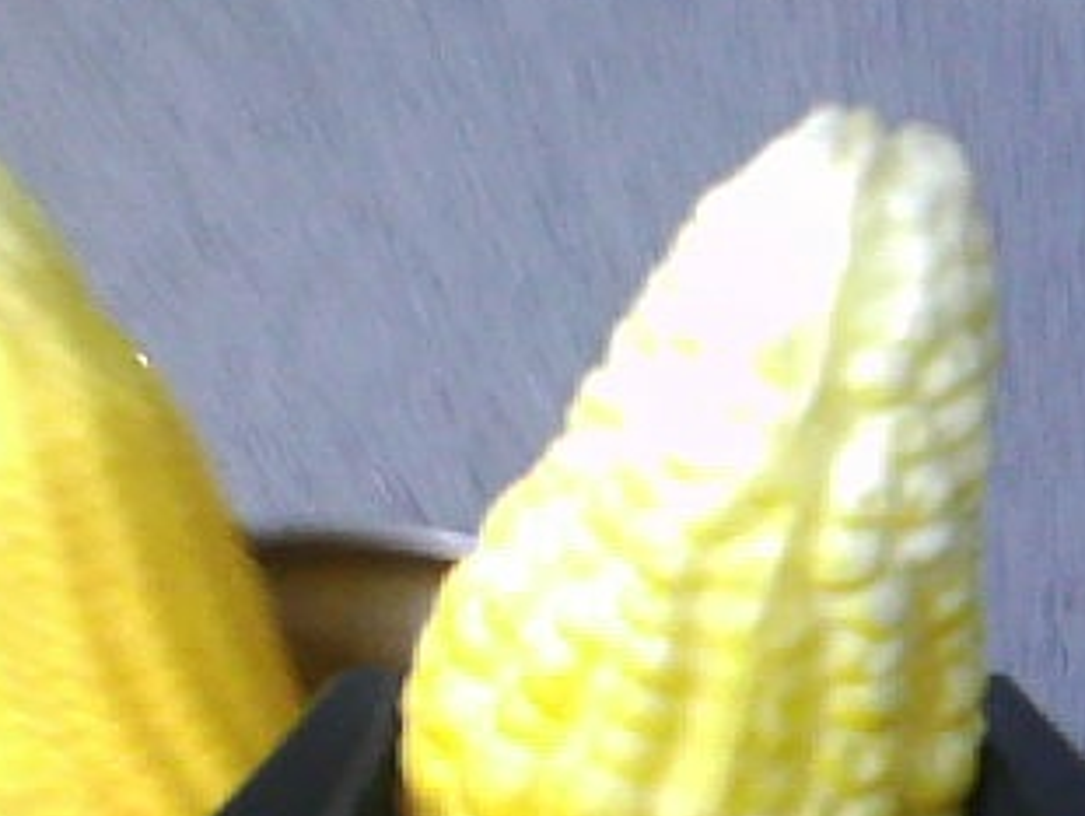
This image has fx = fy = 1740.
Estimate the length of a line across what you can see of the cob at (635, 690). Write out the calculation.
Real span ≈ 3.4 cm
Edges: (413, 668), (978, 724)
Span in the image = √((978 - 413)² + (724 - 668)²) = 568 px
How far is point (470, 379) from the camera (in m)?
0.434
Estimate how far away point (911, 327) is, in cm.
9.8
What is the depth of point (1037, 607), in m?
0.374
